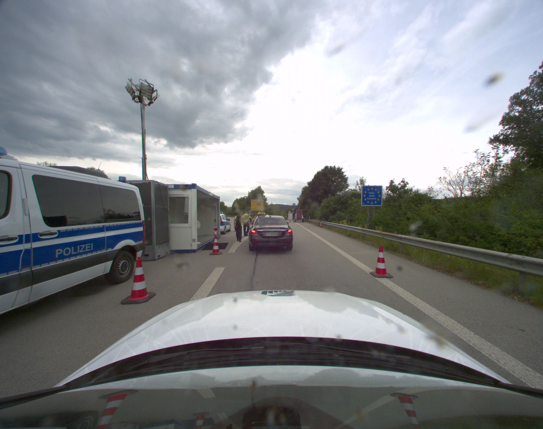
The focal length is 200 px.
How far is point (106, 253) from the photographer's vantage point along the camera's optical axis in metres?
4.02

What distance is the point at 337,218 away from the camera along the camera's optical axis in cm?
2302

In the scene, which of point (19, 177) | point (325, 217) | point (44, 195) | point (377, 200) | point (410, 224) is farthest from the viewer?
point (325, 217)

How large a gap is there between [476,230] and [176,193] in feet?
36.7

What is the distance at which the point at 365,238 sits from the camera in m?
11.9

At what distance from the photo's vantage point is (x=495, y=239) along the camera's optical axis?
6698 millimetres

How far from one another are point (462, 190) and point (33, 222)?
15.3 meters

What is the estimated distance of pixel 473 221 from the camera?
7.75 metres

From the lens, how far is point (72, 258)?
343 cm

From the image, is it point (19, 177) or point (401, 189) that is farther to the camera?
point (401, 189)

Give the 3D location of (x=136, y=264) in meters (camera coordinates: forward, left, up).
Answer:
(3.73, 2.55, -0.92)

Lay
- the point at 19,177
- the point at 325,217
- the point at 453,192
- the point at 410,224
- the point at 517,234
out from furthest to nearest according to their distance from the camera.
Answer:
the point at 325,217 > the point at 453,192 > the point at 410,224 > the point at 517,234 > the point at 19,177

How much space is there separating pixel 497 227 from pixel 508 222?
38 centimetres

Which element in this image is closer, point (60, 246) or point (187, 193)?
point (60, 246)

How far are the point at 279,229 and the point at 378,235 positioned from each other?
5.26 metres

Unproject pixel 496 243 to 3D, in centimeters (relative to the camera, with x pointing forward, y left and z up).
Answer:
(659, -718, -96)

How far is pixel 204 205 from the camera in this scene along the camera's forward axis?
46.5ft

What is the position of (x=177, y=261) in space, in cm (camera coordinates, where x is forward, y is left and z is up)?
(671, 324, -158)

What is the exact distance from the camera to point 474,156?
10.6 metres

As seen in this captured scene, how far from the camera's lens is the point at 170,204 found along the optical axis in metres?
8.37

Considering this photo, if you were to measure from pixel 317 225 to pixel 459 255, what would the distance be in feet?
76.2

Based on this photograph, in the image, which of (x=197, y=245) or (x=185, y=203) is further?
(x=185, y=203)

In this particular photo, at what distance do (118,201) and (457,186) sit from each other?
1466cm
